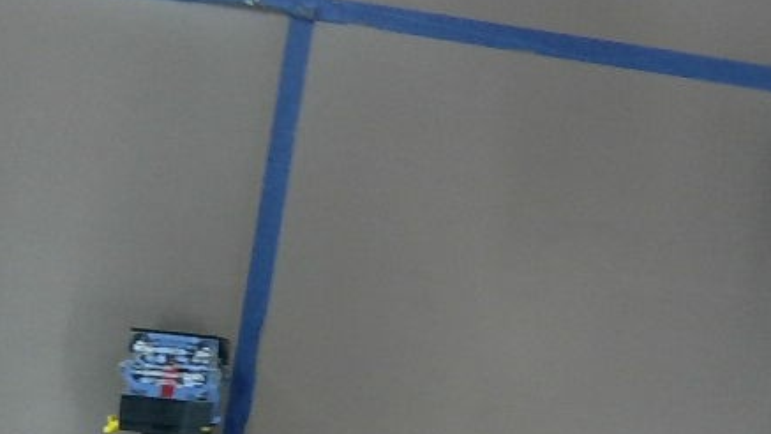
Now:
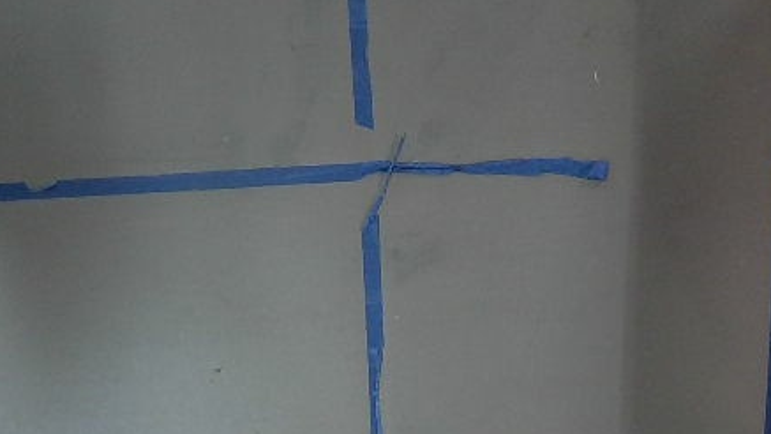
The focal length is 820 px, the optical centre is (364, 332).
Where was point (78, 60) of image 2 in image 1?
out of view
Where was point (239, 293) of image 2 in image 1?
out of view
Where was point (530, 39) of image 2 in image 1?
out of view
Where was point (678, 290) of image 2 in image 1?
out of view
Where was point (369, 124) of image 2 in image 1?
out of view
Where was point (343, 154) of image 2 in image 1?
out of view
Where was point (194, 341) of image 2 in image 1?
out of view
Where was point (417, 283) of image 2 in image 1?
out of view
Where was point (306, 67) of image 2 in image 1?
out of view
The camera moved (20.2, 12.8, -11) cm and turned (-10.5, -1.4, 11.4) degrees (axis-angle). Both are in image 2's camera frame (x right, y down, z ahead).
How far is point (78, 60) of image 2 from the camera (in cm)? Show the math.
Same point in image 1: out of view, so can't triangulate
Depth ≈ 44.0 cm
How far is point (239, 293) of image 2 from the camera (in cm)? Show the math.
Same point in image 1: out of view, so can't triangulate
Depth ≈ 46.6 cm
